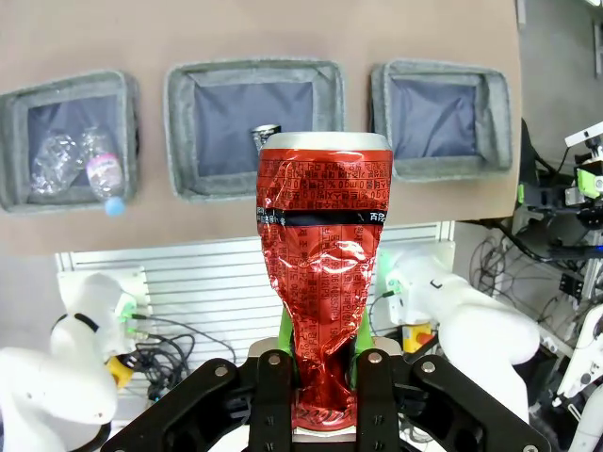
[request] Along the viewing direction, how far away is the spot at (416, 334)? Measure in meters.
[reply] approximately 0.889 m
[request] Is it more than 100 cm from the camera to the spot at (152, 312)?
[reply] no
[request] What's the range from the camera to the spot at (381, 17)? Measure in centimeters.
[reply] approximately 56.3 cm
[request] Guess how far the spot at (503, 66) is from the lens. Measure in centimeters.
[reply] approximately 63.9 cm
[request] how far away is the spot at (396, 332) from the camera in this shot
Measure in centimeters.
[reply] approximately 94.0 cm
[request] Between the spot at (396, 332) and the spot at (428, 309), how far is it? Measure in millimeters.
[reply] approximately 232 mm
